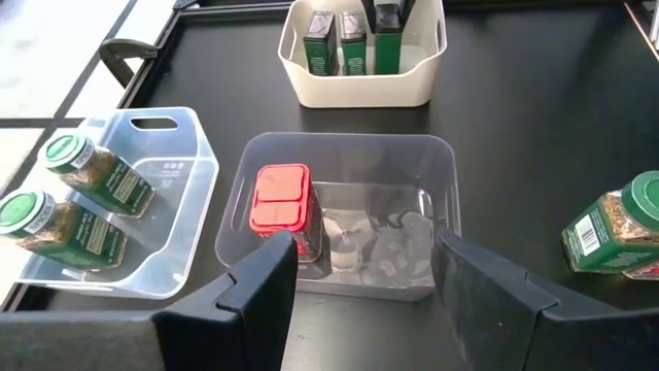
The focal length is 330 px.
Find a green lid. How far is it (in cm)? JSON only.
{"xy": [642, 190], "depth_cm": 23.2}
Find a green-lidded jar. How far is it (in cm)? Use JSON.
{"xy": [56, 230], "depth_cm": 28.7}
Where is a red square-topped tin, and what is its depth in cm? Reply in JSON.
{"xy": [284, 202], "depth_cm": 28.2}
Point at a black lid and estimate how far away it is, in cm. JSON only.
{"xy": [321, 24], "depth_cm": 41.0}
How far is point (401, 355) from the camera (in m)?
0.29
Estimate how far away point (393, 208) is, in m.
0.36
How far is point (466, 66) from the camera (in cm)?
46.7
